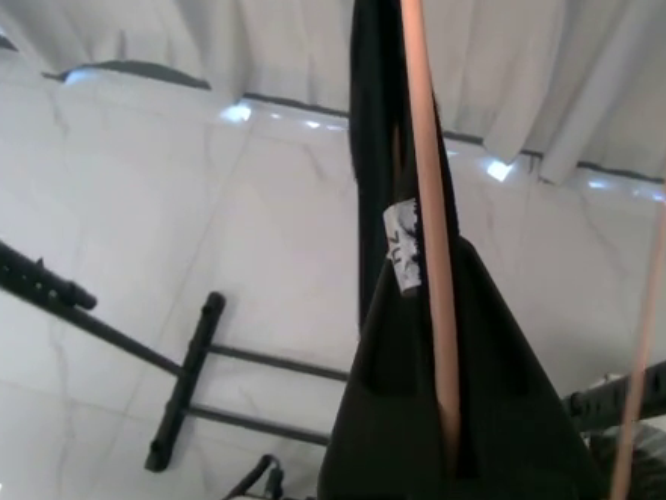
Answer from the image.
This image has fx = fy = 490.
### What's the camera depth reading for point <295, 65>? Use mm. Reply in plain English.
It's 1304 mm away.

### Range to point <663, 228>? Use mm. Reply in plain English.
1189 mm or so.

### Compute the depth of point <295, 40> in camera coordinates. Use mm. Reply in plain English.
1226 mm, roughly.

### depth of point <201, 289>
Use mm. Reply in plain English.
1242 mm.

